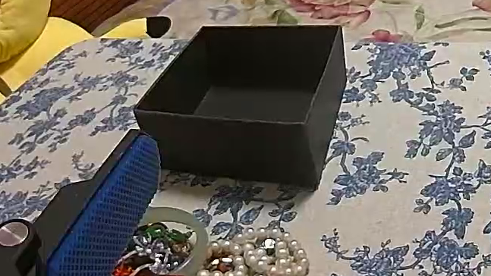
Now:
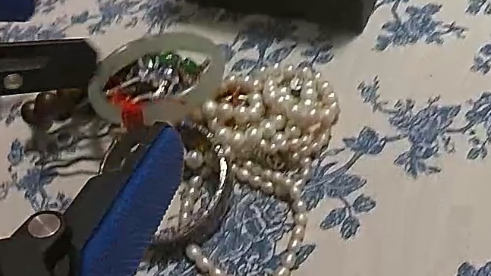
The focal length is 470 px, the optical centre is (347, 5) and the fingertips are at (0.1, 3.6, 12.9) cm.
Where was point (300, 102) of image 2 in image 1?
[276, 262]
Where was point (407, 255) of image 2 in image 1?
out of view
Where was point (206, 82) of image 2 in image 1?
[196, 254]
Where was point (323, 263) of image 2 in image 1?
out of view
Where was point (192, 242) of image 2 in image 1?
out of view
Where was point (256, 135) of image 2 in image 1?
out of view
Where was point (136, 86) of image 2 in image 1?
[135, 259]
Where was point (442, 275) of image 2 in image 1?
out of view
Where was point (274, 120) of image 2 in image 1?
out of view
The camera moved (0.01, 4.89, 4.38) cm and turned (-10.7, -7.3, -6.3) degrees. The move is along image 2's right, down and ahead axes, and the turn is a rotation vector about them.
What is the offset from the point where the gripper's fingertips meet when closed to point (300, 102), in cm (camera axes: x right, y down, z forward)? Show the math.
In image 1: (276, 262)
Lens distortion: too large to triangulate
Estimated depth ≈ 21.5 cm
Right of the camera = (x − centre x) × depth / focal length = (300 − 347) × 21.5 / 470 = -2.1 cm
Down from the camera = (y − centre y) × depth / focal length = (102 − 5) × 21.5 / 470 = 4.4 cm
Offset = (right, down, depth) − fingertips = (-2.1, 4.4, 21.5) − (0.1, 3.6, 12.9) = (-2.2, 0.8, 8.6) cm
If I closed now, would that point be between the fingertips? no
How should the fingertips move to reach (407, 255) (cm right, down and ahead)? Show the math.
In image 1: out of view, so can't triangulate
Estimated depth ≈ 15.8 cm
Right of the camera ≈ 2.3 cm
Down from the camera ≈ 9.5 cm
Offset = (right, down, depth) − fingertips = (2.3, 9.5, 15.8) − (0.1, 3.6, 12.9) = (2.2, 5.9, 2.9) cm
If I closed now, would that point be between the fingertips? no
